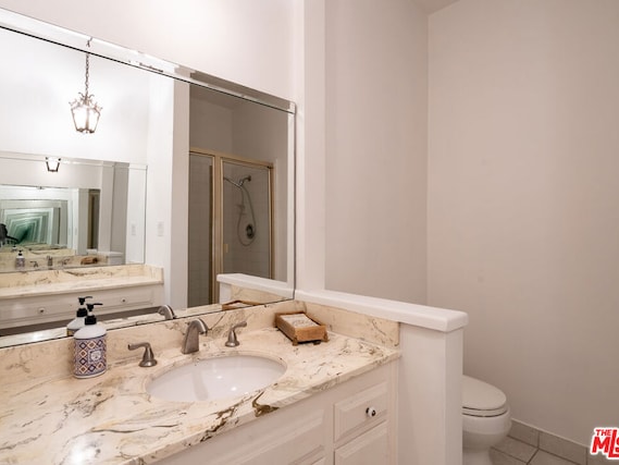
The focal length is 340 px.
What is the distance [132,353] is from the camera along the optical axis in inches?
43.6

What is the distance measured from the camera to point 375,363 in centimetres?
116

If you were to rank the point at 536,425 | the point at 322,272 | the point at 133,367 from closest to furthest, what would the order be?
the point at 133,367 < the point at 322,272 < the point at 536,425

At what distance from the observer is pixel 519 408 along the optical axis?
2.08 meters

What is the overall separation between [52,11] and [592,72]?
242 cm

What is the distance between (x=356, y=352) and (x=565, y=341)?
142cm

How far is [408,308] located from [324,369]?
422 mm

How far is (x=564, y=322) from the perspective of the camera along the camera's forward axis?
76.4 inches

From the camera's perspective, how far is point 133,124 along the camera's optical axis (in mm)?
1187

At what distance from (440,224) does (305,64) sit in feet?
4.79

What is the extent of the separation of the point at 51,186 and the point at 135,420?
773 millimetres

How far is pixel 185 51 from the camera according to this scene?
1.27 metres

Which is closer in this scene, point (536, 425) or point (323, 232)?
point (323, 232)

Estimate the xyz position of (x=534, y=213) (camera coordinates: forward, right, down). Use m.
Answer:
(2.04, 1.30, -0.11)

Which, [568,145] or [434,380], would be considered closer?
[434,380]

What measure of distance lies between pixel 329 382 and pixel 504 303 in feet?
5.33

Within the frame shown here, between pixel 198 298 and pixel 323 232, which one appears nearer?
pixel 198 298

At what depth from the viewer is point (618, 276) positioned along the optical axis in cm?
179

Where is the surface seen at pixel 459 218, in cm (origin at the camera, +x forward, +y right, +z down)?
(235, 101, -10)

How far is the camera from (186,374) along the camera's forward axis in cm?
112

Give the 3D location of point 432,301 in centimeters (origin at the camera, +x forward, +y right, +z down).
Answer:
(248, 87, 49)

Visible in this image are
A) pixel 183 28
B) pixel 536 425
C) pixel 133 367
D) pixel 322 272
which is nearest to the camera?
pixel 133 367

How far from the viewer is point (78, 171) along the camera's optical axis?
1.10m
